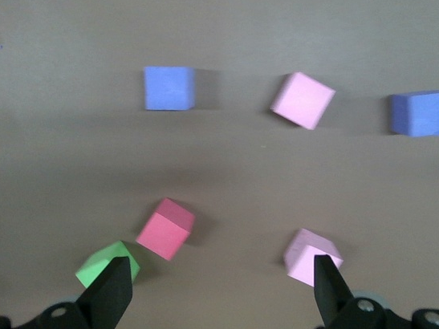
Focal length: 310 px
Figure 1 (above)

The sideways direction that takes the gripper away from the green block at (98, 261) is right.
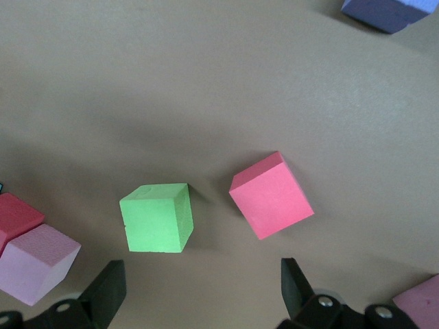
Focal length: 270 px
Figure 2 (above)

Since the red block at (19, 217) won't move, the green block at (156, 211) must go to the left in the image to meet it.
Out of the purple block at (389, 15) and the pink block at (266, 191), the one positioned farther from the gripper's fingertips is the purple block.
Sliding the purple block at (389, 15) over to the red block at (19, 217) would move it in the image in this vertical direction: down.
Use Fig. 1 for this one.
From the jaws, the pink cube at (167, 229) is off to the left as seen in the photo.
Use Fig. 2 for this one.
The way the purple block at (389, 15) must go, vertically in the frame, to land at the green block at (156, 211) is down.
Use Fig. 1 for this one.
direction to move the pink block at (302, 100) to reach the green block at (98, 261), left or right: left
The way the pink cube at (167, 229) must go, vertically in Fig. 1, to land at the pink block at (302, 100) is up.
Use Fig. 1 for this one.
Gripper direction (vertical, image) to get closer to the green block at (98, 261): down.
